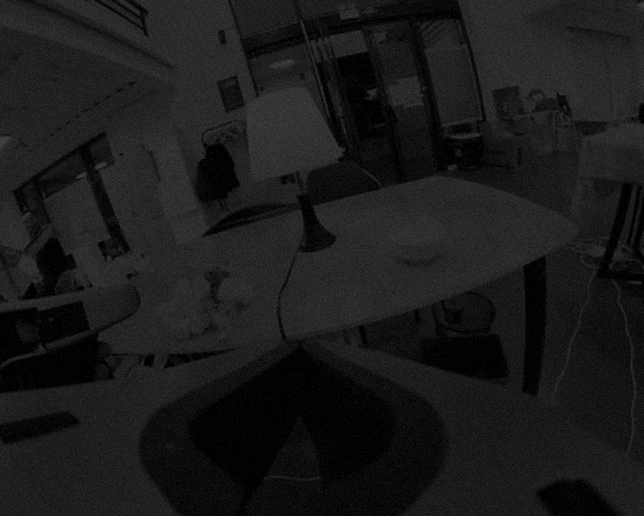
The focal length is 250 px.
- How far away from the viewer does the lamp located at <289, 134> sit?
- The lamp located at <289, 134> sits about 0.46 m away.
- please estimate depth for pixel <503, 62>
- Somewhere near 2.64 m.
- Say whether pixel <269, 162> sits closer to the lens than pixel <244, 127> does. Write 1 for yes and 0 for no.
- 1
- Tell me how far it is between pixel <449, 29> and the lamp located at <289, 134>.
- They're about 4.48 m apart.
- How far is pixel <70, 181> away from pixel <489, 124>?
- Looks like 6.89 m.
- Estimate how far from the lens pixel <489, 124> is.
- I'd estimate 2.97 m.
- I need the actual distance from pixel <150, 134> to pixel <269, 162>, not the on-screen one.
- It comes to 3.46 m.
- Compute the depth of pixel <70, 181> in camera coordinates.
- I'd say 3.10 m.
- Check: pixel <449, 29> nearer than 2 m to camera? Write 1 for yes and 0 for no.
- 0
